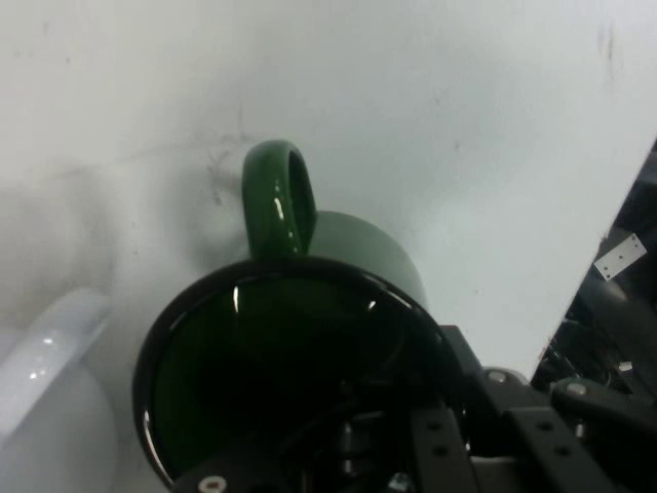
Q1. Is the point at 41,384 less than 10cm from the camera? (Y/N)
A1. N.

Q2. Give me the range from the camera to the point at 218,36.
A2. Around 24.5cm.

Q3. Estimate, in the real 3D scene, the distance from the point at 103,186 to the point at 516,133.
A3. Around 17.0cm.

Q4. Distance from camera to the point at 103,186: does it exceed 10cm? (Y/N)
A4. Y.

